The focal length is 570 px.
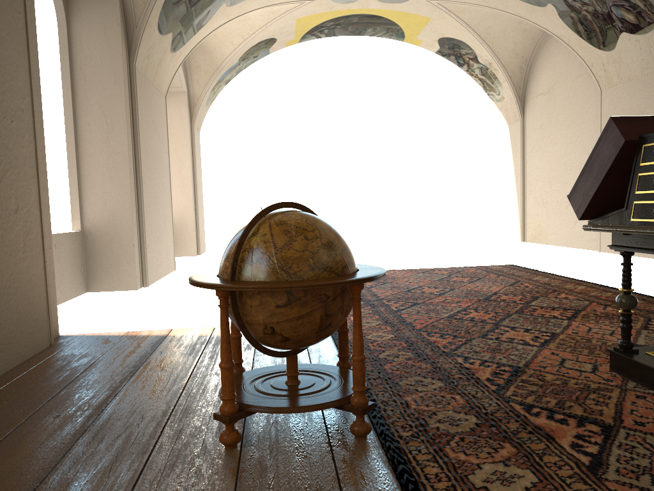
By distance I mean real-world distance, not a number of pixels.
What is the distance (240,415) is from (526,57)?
1816 cm

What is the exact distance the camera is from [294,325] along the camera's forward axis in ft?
11.0

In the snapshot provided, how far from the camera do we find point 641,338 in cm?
552

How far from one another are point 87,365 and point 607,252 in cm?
1341

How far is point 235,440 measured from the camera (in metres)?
3.32

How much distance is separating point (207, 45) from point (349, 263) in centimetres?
1543

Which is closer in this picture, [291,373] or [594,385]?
[291,373]

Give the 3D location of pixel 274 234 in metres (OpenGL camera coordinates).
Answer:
(-0.31, 0.13, -3.37)

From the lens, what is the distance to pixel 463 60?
1990 centimetres

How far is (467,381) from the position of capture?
436 centimetres

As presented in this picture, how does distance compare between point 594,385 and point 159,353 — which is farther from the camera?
point 159,353

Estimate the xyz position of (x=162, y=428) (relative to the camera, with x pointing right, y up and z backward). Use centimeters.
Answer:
(-107, -112, -369)

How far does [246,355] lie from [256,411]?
7.23ft

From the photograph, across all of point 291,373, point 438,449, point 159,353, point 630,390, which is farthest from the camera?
point 159,353

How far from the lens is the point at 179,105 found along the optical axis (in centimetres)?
1790

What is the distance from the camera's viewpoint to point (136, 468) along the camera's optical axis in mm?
3110

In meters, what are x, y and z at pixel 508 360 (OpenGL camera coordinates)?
(1.57, -0.90, -4.90)

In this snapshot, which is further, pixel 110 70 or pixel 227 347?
pixel 110 70

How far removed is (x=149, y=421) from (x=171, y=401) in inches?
16.0

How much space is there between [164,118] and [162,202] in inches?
85.1

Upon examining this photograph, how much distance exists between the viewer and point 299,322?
3.34 m

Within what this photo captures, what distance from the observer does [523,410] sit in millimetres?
3711

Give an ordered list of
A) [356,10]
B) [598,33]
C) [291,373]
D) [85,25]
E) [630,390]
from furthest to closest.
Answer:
[356,10]
[598,33]
[85,25]
[630,390]
[291,373]
